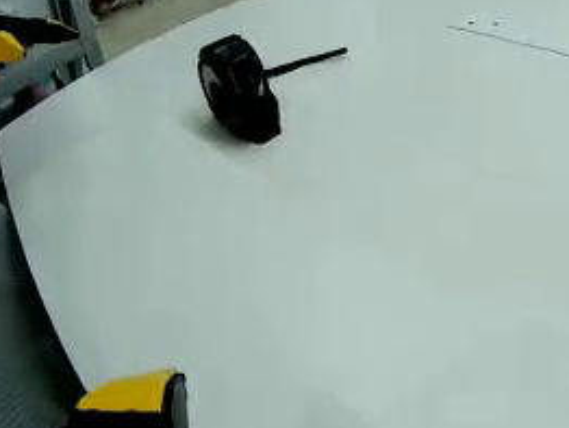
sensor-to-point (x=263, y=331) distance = 27 cm
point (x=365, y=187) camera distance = 35 cm
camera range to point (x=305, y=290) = 29 cm
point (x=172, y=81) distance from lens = 59 cm
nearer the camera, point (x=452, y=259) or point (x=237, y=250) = point (x=452, y=259)
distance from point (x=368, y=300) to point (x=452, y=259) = 6 cm
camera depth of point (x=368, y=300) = 27 cm
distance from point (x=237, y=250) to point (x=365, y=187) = 11 cm
